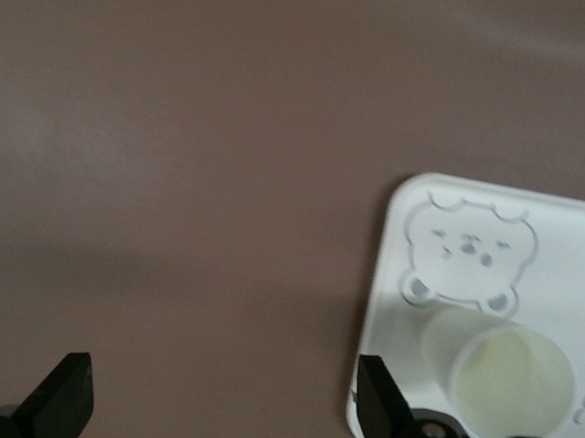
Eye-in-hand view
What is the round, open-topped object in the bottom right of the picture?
A white cup
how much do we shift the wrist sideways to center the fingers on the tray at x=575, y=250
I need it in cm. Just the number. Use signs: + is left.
-26.1
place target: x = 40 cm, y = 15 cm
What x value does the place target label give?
The place target's x value is 40 cm.
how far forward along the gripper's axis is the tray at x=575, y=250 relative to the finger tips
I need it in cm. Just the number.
18.6
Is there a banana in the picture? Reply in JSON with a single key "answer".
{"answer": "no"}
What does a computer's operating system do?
It manages the computer's hardware and lets other programs run on it.
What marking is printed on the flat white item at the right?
A cartoon bear line drawing
